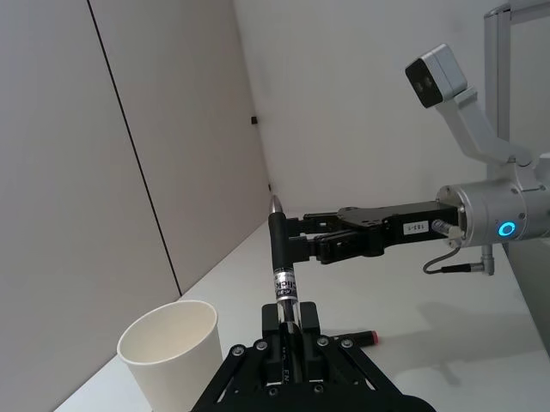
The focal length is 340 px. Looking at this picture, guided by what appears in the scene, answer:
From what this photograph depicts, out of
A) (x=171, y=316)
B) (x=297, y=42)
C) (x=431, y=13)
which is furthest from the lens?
(x=297, y=42)

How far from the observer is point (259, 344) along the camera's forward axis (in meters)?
0.149

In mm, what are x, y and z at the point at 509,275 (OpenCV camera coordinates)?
(332, 106, 478)

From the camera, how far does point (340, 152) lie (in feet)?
2.595

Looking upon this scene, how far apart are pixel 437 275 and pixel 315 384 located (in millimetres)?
459

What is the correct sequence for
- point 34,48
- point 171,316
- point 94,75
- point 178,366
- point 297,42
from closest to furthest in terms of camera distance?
point 178,366, point 171,316, point 34,48, point 94,75, point 297,42

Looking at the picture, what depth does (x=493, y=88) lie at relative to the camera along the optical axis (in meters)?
0.611

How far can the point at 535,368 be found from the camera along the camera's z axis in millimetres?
327

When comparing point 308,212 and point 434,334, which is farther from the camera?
point 308,212

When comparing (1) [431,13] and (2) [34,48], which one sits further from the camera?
(1) [431,13]

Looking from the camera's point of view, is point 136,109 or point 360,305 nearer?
point 360,305

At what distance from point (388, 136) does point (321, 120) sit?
0.506ft

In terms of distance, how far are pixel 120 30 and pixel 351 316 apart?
526mm

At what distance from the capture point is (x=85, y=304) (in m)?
0.427

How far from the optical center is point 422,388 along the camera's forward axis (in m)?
0.325

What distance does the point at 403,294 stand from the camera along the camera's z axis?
47.5 centimetres

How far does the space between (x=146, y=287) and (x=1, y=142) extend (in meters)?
0.270

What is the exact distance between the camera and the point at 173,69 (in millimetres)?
591

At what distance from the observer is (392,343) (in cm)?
38.8

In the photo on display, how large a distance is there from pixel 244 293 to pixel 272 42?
550mm

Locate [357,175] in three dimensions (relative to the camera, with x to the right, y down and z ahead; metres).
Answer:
(0.192, -0.060, 0.796)

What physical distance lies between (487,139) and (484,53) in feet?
1.427

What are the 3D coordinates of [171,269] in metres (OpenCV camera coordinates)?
(-0.176, 0.116, 0.568)
